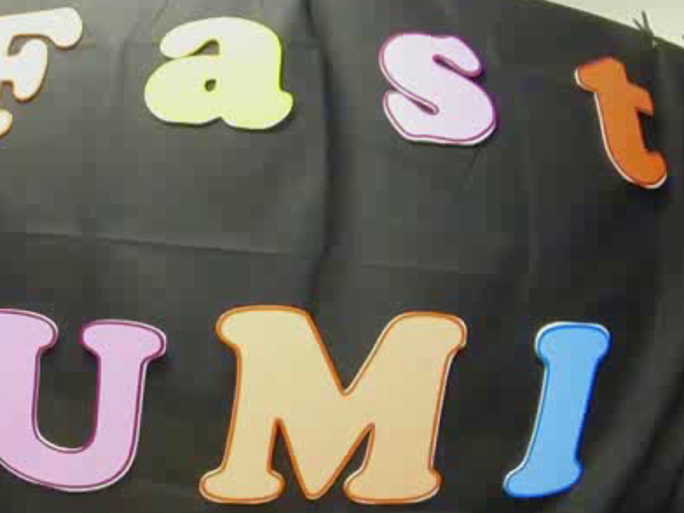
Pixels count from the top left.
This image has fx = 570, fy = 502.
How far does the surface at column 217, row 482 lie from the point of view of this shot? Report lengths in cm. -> 65.5
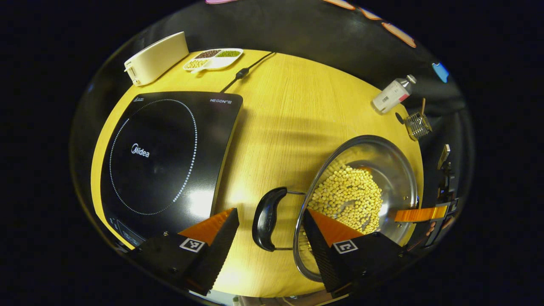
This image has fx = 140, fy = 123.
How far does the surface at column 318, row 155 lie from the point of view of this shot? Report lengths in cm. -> 22.5
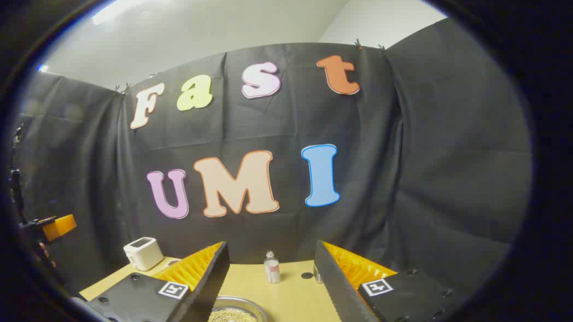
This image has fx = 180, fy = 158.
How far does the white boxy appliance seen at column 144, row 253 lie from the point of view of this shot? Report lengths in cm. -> 55.4
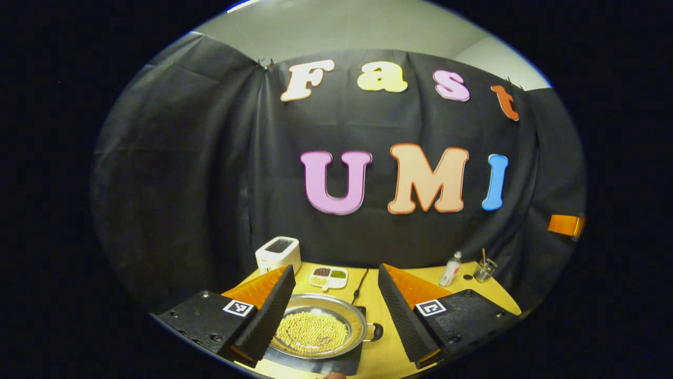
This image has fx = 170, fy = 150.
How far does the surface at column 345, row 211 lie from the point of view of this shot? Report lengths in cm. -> 66.2
